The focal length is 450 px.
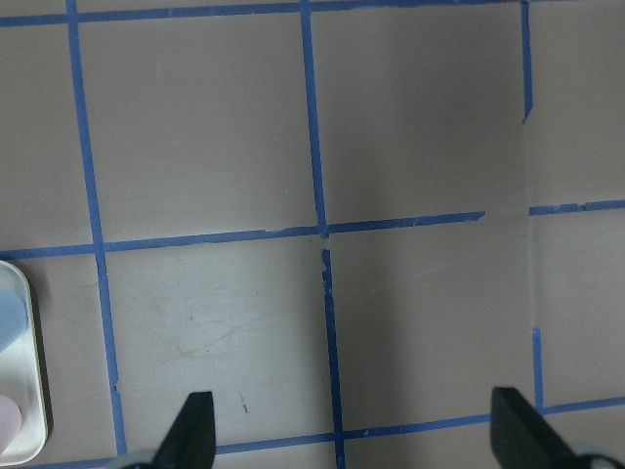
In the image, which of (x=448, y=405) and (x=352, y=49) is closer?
(x=352, y=49)

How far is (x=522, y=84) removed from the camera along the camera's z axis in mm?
508

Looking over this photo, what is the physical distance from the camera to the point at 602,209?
52.6 cm

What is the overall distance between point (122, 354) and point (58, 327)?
0.073 metres

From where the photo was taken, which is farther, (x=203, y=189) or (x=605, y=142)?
(x=605, y=142)

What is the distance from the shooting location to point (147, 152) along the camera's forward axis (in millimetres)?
478

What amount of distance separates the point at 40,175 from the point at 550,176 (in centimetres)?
55.7

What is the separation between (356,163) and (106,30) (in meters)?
0.294

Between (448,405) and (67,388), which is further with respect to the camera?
(448,405)

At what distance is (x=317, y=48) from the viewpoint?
1.593 feet

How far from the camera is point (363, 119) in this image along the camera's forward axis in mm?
495

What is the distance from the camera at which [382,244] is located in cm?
50.7

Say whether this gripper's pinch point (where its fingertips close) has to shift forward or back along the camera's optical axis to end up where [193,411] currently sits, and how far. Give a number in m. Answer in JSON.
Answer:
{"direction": "back", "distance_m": 0.030}

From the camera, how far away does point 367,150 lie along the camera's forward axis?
498 millimetres

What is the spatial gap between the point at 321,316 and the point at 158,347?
7.13 inches

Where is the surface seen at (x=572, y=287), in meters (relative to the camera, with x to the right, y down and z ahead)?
(0.302, 0.060, 0.530)

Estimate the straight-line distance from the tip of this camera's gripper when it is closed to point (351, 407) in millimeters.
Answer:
384

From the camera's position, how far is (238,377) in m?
0.504

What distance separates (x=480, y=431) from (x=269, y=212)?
35.7cm

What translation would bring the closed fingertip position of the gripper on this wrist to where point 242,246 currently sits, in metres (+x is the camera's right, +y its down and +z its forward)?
(-0.092, -0.046, 0.333)

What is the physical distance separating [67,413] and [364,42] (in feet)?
1.690

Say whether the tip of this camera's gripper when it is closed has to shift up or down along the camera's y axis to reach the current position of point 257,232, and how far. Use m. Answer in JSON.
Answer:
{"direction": "up", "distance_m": 0.062}

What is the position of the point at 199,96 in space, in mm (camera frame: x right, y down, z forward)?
(-122, -148, 478)

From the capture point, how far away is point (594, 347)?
538mm

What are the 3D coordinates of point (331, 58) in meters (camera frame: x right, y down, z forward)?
(0.018, -0.192, 0.487)
